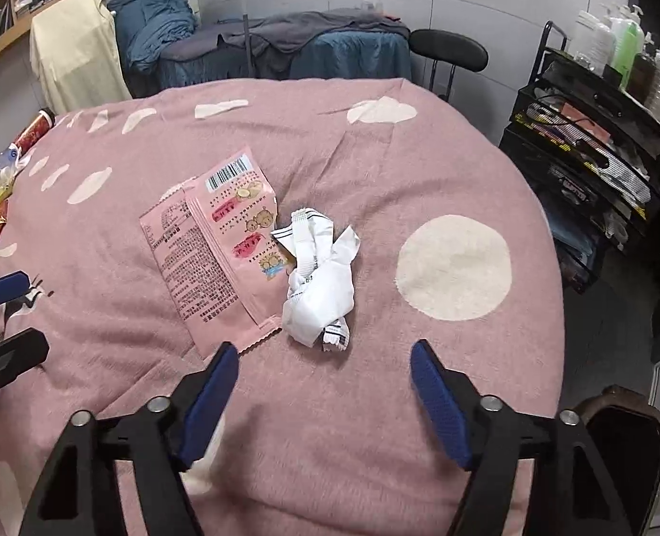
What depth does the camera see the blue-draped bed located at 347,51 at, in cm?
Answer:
approx. 70.0 cm
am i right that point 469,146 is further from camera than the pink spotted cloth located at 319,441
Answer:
yes
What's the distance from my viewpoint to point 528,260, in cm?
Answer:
approx. 15.6 cm
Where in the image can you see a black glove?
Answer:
no black glove in this image
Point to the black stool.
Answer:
448,56
